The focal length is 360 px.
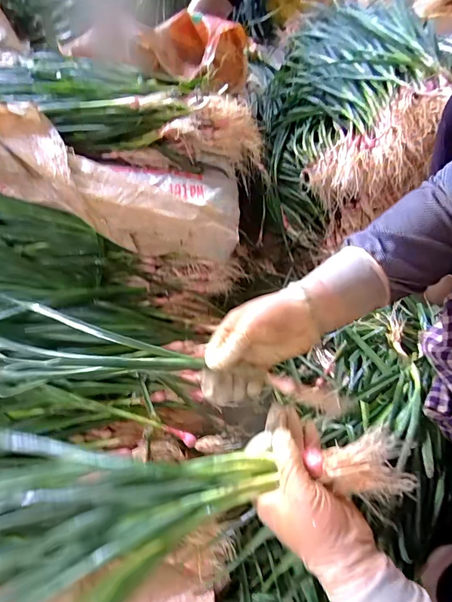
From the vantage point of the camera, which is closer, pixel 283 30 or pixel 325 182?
pixel 325 182

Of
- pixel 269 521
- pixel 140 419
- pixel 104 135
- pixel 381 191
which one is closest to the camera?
pixel 269 521

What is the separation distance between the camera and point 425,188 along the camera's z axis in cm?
35.9

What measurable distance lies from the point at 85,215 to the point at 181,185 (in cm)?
17.2

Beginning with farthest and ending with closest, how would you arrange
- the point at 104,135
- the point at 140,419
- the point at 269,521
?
the point at 104,135 → the point at 140,419 → the point at 269,521

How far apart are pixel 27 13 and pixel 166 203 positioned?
1442 millimetres

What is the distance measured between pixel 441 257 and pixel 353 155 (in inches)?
15.08

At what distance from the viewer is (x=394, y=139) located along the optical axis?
632mm

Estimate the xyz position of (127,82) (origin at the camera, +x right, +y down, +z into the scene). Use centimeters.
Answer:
(-18.3, -40.6, 70.1)

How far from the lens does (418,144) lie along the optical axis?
1.988 ft

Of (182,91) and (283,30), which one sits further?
(283,30)

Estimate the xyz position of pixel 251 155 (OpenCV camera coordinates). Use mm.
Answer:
(51, -290, 748)

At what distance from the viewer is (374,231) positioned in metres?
0.353

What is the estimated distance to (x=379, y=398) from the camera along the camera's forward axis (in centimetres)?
47.4

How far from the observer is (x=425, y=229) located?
1.129 ft

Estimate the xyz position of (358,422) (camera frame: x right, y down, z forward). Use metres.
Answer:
(0.173, 0.159, 0.463)

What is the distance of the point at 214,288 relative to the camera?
64.8 centimetres

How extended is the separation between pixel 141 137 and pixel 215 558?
658 mm

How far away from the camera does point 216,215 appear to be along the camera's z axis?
581 mm

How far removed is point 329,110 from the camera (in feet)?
2.616

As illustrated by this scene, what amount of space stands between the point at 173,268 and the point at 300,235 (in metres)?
0.329

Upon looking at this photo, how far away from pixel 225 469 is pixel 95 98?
635mm

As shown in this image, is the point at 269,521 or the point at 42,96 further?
the point at 42,96
